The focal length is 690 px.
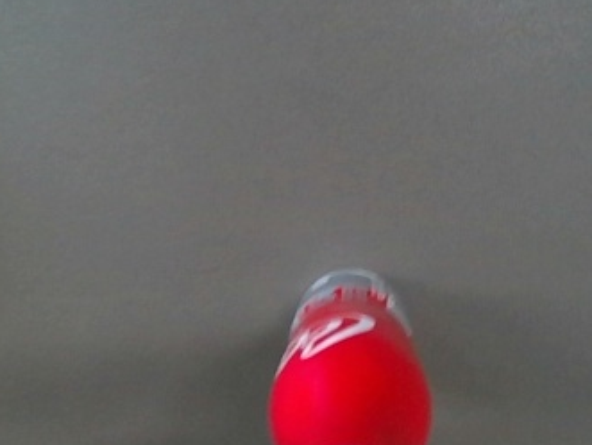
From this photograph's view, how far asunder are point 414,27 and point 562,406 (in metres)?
0.17

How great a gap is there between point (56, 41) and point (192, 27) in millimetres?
55

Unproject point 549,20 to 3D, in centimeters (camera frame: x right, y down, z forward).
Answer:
(9.9, -7.9, 27.2)

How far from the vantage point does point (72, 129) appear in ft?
0.94

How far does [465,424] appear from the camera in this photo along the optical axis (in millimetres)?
292

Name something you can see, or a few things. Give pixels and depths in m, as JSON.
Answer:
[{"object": "bottle", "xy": [349, 413], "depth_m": 0.173}]

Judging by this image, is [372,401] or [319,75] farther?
[319,75]

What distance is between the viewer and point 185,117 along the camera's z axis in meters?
0.28

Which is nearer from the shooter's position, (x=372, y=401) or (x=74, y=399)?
(x=372, y=401)

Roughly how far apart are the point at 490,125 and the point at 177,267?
140 mm

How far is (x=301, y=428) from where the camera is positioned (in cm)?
17.7

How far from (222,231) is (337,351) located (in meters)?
0.11

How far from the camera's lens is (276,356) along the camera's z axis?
29.2 cm

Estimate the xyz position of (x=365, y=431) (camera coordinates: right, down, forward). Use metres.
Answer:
(0.018, 0.053, 0.169)

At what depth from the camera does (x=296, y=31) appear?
27.7cm

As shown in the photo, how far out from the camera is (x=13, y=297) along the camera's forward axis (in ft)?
0.97

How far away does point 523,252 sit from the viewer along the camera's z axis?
0.928 ft
